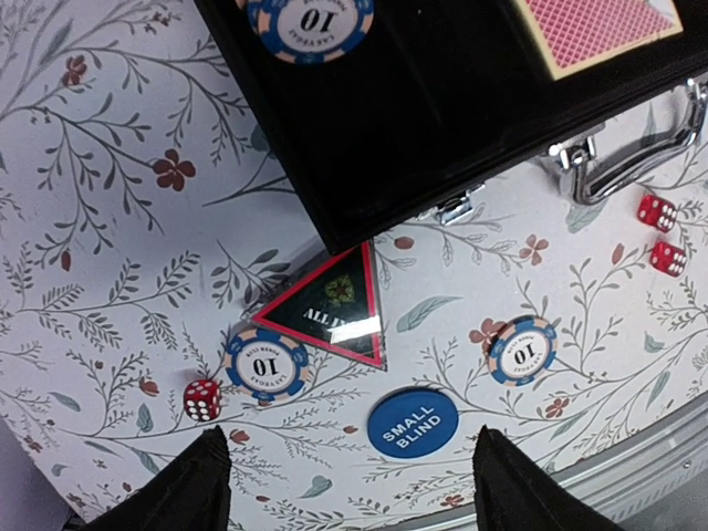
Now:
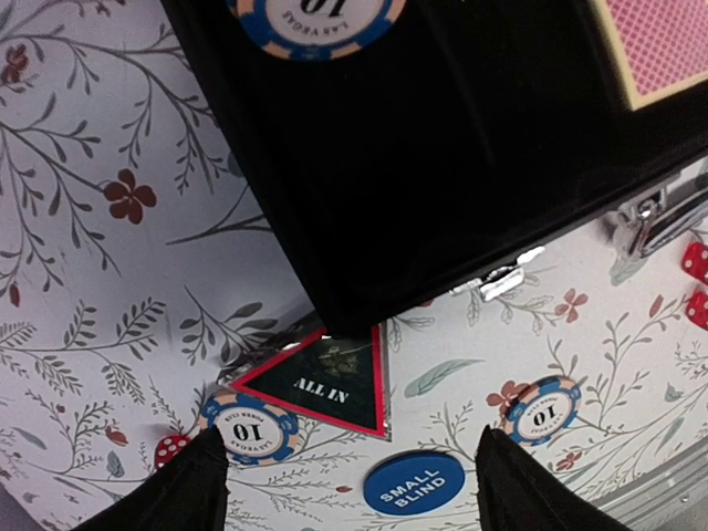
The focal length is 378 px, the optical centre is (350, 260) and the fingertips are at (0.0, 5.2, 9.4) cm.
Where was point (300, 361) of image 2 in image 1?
[309, 293]
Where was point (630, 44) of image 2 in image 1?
[548, 30]
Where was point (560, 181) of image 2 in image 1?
[492, 133]
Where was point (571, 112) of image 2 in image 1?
[503, 86]
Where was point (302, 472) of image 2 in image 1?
[313, 412]
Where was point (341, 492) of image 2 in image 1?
[348, 433]
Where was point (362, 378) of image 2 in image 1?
[359, 307]
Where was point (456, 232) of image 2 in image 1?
[416, 172]
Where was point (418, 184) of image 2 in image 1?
[390, 144]
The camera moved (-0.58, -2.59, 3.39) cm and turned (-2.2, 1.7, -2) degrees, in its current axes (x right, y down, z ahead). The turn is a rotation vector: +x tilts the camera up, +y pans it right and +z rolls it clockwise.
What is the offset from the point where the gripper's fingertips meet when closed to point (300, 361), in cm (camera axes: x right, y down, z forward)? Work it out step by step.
Same point in image 1: (309, 293)
Lens distortion: small
Corrected for the turn = (309, 293) rotated by (2.2, -1.7, 2) degrees = (297, 277)
Disparity in y = 277 - 361 = -84 px
Pixels from centre = 277 - 260 = 17 px
Depth = (focal length * move down - pixels from centre * move ahead) / disparity = (378 * (-2.59) - 17 * 3.39) / (-84) = (-979.02 - 57.63) / (-84) = -1036.65 / (-84) = 12.3 cm
Right of the camera = (x - centre x) * depth / focal length = (300 - 350) * 12.3 / 378 = -1.6 cm
Down from the camera = (y - centre y) * depth / focal length = (361 - 260) * 12.3 / 378 = 3.3 cm
From the fingertips = (right, down, depth) - fingertips = (-1.6, 3.3, 12.3) - (0.0, 5.2, 9.4) = (-1.6, -1.9, 2.9) cm
Between the fingers? no
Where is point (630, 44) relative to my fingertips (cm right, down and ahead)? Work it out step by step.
Same point in image 1: (548, 30)
Lens distortion: too large to triangulate
Depth by eye ≈ 7.4 cm
Right of the camera ≈ 7.9 cm
Down from the camera ≈ -6.1 cm
From the fingertips = (right, down, depth) - fingertips = (7.9, -6.1, 7.4) - (0.0, 5.2, 9.4) = (7.9, -11.3, -2.0) cm
Between the fingers? no
